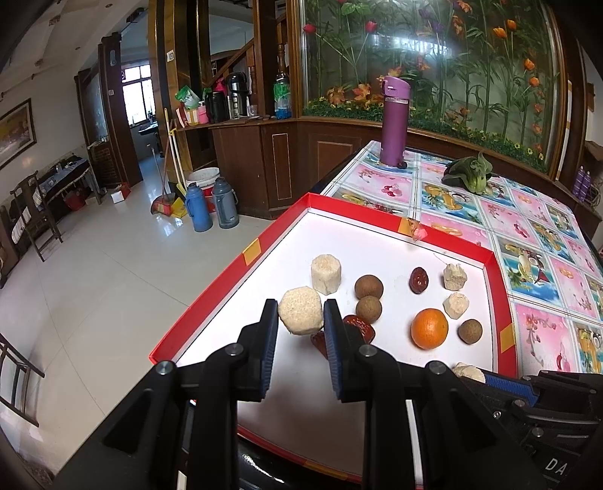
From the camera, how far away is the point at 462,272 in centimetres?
18.9

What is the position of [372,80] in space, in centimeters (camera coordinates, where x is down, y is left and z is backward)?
(-95.6, -42.0, -101.3)

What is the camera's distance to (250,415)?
0.401 ft

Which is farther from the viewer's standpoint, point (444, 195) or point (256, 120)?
point (256, 120)

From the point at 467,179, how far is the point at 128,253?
2.01 m

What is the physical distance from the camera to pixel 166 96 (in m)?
1.40

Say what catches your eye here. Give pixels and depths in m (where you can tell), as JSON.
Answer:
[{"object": "red-rimmed white tray", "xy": [263, 245], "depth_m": 0.230}, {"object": "leafy green vegetable", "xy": [469, 173], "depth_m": 0.377}, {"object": "sugarcane chunk", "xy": [300, 314], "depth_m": 0.112}, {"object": "tiled floor", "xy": [94, 283]}, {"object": "orange", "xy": [430, 328], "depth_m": 0.143}, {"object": "purple bottle", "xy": [394, 120], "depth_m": 0.437}]

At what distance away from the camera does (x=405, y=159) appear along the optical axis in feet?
1.79

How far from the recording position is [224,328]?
0.17 m

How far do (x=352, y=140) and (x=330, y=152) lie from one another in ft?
0.55

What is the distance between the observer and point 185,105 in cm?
136.4

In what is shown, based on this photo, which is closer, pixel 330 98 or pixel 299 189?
pixel 330 98

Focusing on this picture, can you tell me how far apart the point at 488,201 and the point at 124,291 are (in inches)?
69.25

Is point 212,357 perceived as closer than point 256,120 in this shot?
Yes

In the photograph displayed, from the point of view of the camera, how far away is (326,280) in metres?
0.19

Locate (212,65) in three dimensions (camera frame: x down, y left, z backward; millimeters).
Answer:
(-1662, 782, -1507)

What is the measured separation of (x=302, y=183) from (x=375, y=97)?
773 mm

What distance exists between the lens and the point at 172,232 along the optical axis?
1.64 metres
